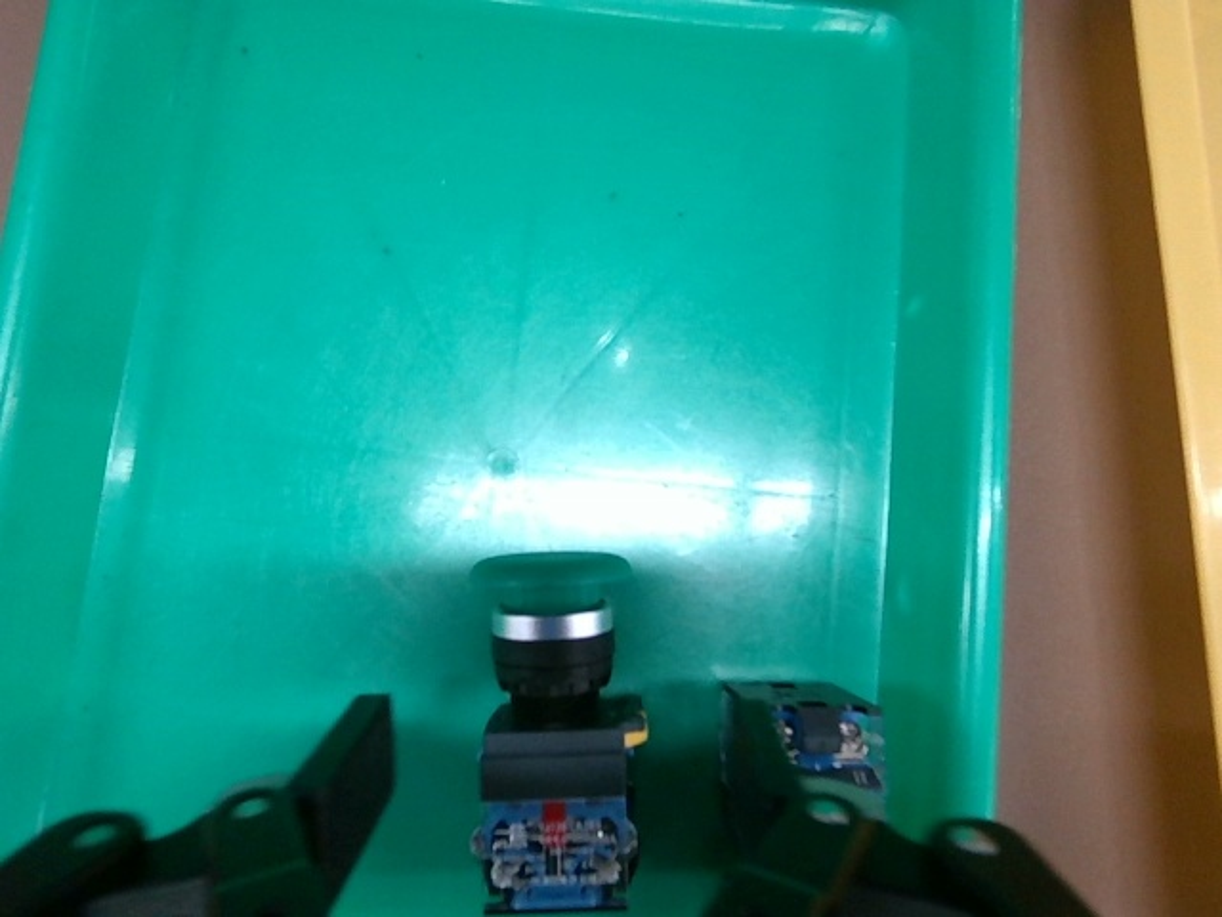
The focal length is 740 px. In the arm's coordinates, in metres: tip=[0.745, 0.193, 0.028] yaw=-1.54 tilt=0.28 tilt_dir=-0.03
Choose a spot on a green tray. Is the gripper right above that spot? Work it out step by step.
Green tray: pixel (392, 291)
Going straight down, the gripper lands at: (567, 730)
Error right in the image: about -0.051 m
Error up in the image: about 0.114 m
Image right, in the arm's axes = (cos(yaw), sin(yaw)) = (cos(-1.54), sin(-1.54)) = (0.031, -1.000)
Image up, in the arm's axes = (-sin(yaw), cos(yaw)) = (1.000, 0.031)
Move = error right * image right + error up * image up = -0.051 * (0.031, -1.000) + 0.114 * (1.000, 0.031) = (0.112, 0.055) m
Goal = tip + move = (0.745, 0.193) + (0.112, 0.055) = (0.857, 0.248) m
Length of the move = sqrt(0.112^2 + 0.055^2) = 0.125 m
Lined up (within 0.02 m)? 0.125 >= 0.02, so no
